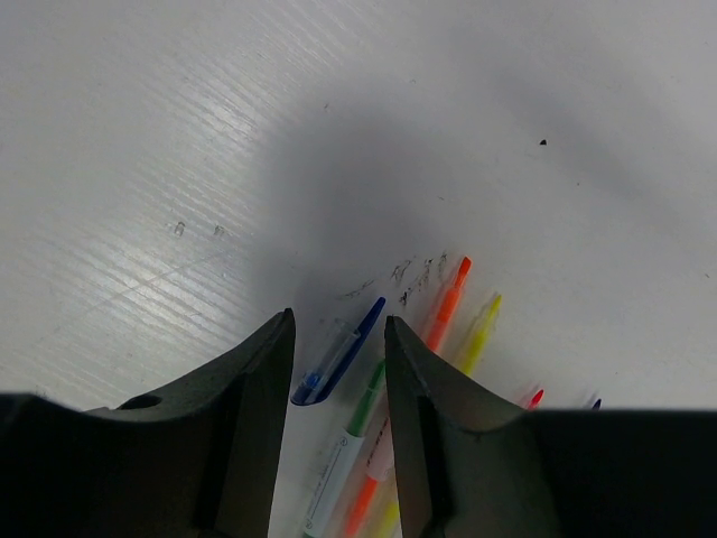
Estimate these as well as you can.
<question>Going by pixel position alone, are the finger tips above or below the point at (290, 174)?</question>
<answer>below</answer>
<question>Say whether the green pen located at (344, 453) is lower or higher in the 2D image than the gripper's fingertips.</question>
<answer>lower</answer>
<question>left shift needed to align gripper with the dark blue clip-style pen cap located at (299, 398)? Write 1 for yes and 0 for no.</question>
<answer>1</answer>
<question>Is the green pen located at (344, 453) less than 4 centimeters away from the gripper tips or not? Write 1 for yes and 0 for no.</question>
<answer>0</answer>
